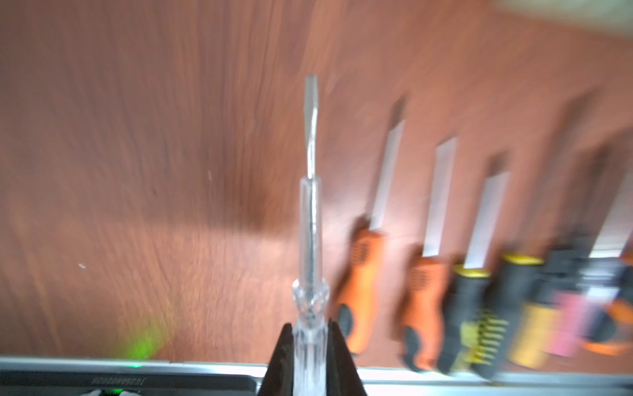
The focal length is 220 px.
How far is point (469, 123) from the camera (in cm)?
13.1
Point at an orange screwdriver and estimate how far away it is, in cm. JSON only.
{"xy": [423, 322], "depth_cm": 15.4}
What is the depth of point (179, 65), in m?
0.11
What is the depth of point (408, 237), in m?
0.15
